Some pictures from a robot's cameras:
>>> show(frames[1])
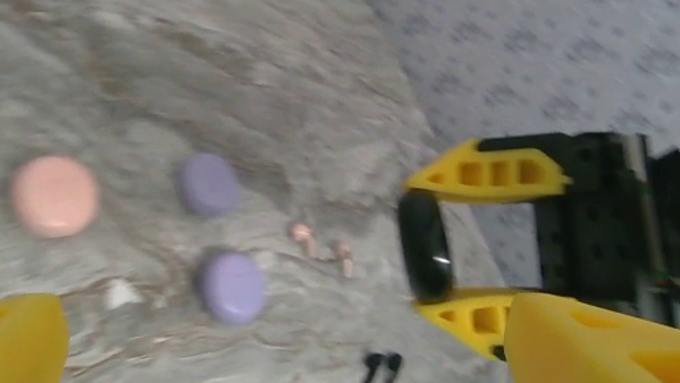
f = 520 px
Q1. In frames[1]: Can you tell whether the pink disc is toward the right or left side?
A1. Left

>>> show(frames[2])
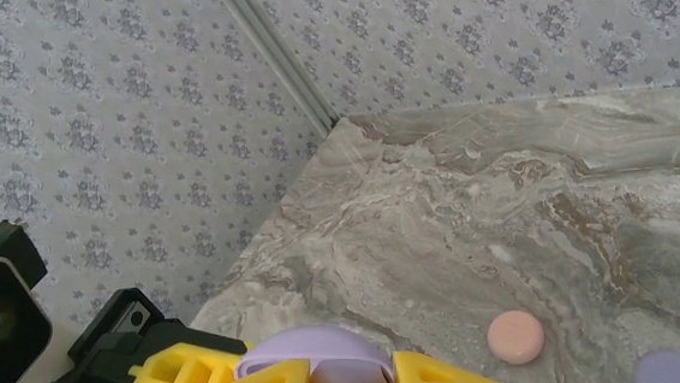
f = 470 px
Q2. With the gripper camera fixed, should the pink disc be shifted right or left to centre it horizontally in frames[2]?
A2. Left

